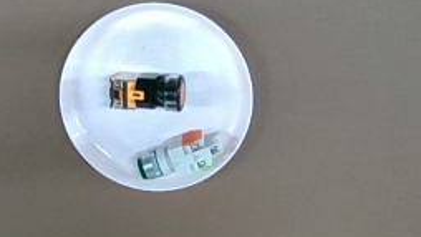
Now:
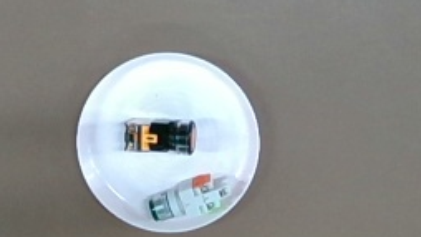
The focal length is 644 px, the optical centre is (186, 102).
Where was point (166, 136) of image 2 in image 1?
[154, 92]
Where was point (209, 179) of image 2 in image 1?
[200, 136]
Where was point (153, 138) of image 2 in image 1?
[139, 94]
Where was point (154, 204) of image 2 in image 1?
[143, 162]
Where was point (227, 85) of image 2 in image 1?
[218, 36]
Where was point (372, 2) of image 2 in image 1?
out of view
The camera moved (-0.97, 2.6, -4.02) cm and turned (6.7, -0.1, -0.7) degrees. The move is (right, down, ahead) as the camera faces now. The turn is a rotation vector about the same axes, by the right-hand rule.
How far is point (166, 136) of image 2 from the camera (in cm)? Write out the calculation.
In image 1: (154, 92)
Lens distortion: small
Corrected for the turn = (154, 92) rotated by (-6.7, 0.1, 0.7) degrees = (155, 167)
Shift in y = 167 - 136 = 31 px
Pixels from centre = 167 - 102 = 65 px
Depth = (focal length · move down - pixels from centre · move ahead) / shift = (644 · 2.6 - 65 · (-4.02)) / 31 = (1674.4 - (-261.3)) / 31 = 1935.7 / 31 = 62.4 cm
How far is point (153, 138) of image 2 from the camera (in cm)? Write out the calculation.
In image 1: (139, 94)
Lens distortion: small
Corrected for the turn = (139, 94) rotated by (-6.7, 0.1, 0.7) degrees = (140, 169)
Shift in y = 169 - 138 = 31 px
Pixels from centre = 169 - 102 = 67 px
Depth = (focal length · move down - pixels from centre · move ahead) / shift = (644 · 2.6 - 67 · (-4.02)) / 31 = (1674.4 - (-269.34)) / 31 = 1943.74 / 31 = 62.7 cm
